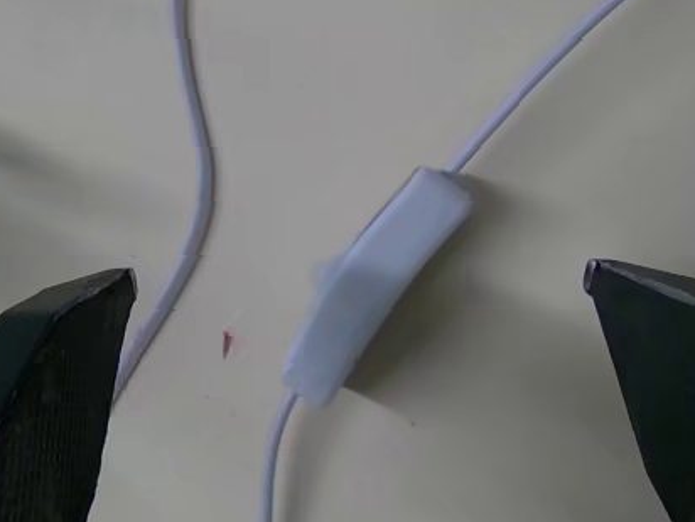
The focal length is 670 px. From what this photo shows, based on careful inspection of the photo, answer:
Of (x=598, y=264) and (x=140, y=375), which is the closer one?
(x=598, y=264)

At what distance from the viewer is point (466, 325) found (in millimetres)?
151

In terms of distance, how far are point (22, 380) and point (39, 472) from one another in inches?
0.40

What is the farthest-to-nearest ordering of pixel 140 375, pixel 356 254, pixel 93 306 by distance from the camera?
pixel 140 375 → pixel 356 254 → pixel 93 306

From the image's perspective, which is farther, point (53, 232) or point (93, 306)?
point (53, 232)

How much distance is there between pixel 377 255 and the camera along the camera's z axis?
140 mm

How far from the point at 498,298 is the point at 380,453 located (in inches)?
1.79

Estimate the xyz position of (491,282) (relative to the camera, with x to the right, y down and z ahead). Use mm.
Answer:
(31, 5, 149)

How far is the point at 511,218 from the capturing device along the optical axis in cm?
14.8

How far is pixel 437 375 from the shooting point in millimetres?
153

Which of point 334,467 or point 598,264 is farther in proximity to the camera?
point 334,467

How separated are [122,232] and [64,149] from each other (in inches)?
1.81

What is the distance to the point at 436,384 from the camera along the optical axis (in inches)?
6.01

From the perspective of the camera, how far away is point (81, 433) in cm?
7.8

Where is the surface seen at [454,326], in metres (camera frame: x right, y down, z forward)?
(0.024, 0.015, 0.152)

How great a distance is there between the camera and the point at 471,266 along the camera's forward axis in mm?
151

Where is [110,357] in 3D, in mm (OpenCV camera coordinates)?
(-33, 13, 91)

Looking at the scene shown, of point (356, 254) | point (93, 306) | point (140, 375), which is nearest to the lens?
point (93, 306)

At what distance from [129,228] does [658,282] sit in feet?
0.542

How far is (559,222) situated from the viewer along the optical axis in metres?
0.144

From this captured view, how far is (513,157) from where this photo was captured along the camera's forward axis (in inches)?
5.89

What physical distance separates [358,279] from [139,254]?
0.310 feet
